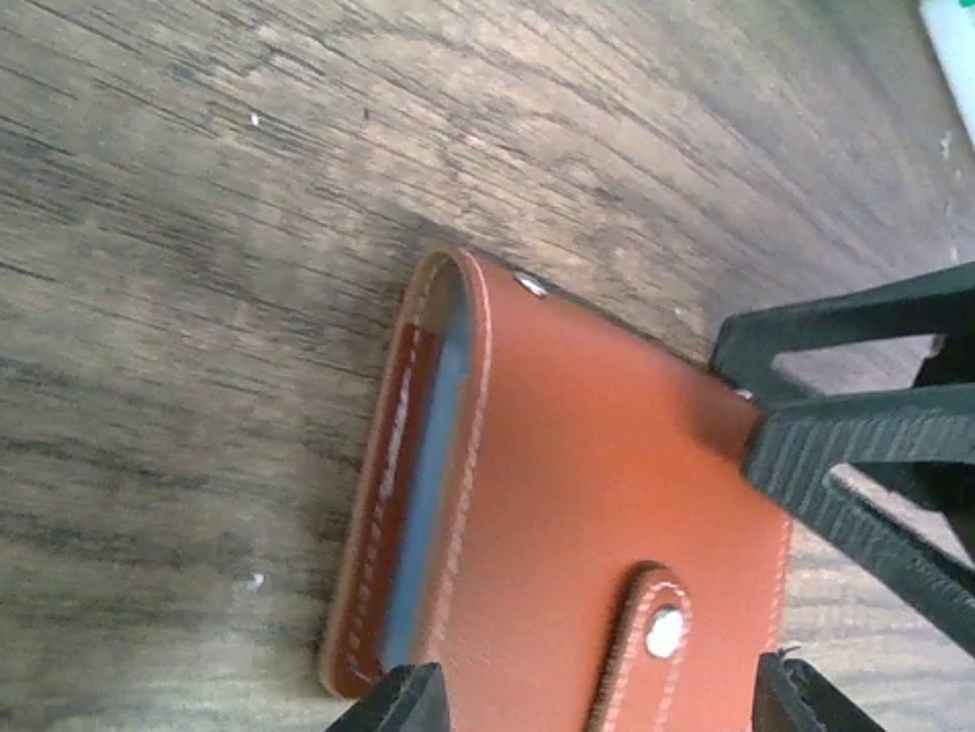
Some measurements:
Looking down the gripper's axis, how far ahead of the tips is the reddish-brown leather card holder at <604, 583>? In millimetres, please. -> Approx. 36 millimetres
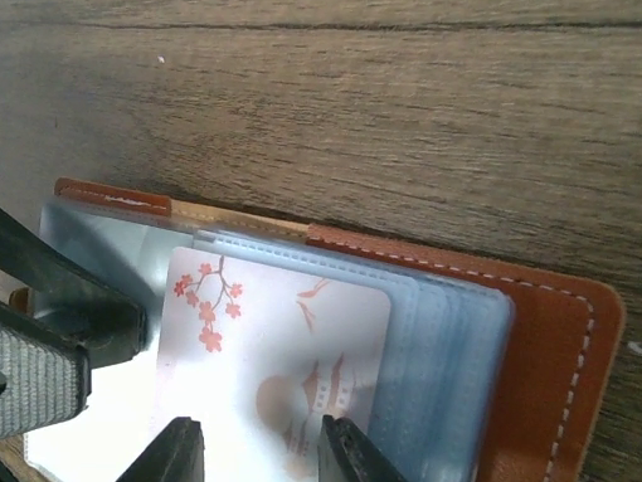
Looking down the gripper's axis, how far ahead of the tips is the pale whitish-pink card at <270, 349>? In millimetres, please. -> Approx. 16 millimetres
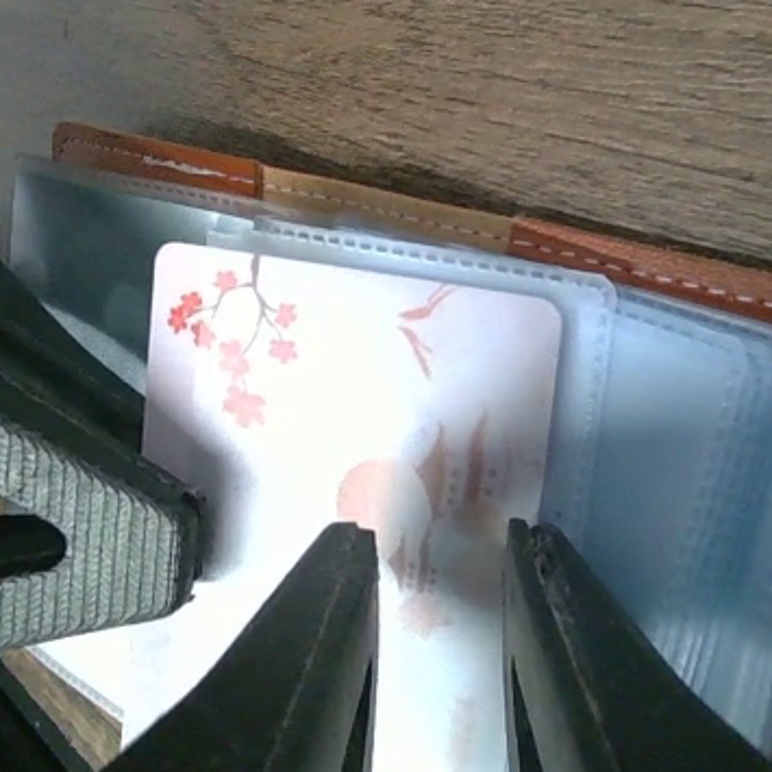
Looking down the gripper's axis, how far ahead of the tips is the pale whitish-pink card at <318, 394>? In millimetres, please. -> Approx. 17 millimetres
